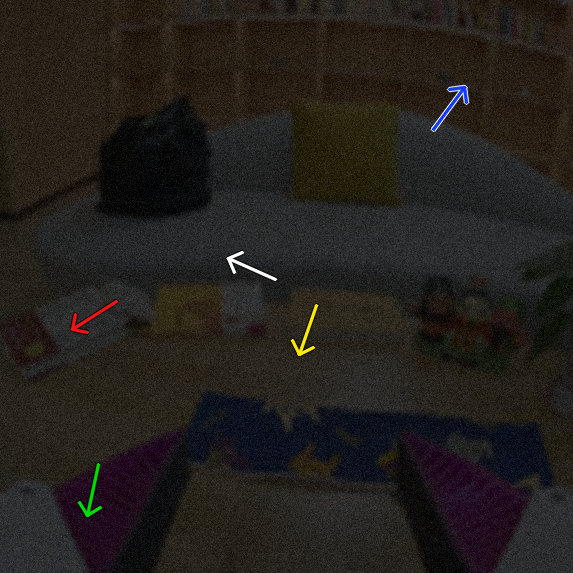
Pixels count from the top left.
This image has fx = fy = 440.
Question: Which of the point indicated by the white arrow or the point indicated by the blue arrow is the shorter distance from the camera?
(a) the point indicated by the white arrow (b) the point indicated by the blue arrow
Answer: (a)

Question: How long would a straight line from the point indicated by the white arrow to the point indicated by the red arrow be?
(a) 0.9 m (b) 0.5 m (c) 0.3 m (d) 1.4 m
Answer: (b)

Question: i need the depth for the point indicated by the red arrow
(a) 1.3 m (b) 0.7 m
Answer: (b)

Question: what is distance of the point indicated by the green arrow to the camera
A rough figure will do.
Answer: 0.1 m

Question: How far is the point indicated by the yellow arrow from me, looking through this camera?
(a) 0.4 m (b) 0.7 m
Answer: (b)

